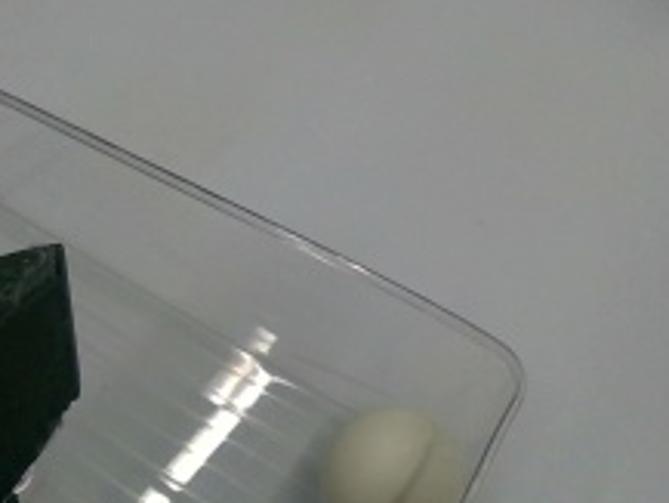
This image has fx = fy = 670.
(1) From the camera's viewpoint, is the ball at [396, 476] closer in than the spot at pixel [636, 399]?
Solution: yes
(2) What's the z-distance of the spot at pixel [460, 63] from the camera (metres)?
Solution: 0.361
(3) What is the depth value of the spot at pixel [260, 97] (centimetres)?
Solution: 34.1
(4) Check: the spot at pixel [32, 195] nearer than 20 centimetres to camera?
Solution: no
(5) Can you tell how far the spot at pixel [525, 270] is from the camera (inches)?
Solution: 10.9
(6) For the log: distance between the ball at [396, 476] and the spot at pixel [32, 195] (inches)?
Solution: 8.3
